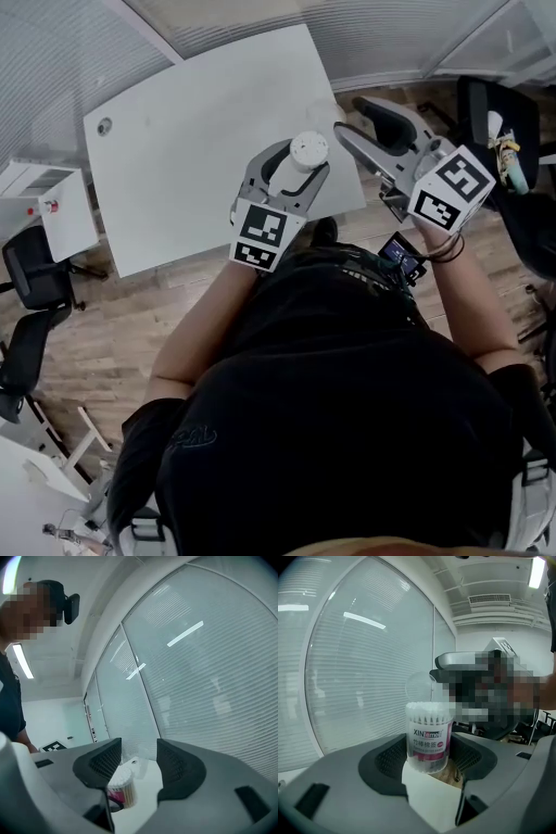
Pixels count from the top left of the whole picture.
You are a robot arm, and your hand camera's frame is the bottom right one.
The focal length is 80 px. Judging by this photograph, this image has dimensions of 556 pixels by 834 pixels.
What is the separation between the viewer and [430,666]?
2.993 feet

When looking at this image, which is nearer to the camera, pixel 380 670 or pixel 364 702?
pixel 364 702

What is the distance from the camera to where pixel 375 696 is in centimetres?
50.6

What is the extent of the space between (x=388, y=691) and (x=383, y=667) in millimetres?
166

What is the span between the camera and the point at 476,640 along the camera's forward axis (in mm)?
1419

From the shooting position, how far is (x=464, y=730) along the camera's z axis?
1.007 meters

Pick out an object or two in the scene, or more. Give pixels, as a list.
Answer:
- clear lid [418, 686]

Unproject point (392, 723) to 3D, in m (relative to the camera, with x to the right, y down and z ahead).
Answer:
(-0.192, 0.219, 0.621)

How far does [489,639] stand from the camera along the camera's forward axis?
1.238 metres

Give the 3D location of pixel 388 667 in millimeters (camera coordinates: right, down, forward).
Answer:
(-197, -186, 549)

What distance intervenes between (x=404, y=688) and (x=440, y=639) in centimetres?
93.8

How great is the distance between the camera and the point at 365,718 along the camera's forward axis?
462mm

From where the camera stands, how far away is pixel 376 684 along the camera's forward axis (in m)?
0.504

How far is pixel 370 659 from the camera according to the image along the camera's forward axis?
1.462 feet

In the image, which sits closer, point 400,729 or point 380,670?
point 380,670

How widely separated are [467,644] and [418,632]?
5.084ft

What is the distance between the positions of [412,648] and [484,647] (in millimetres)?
1786
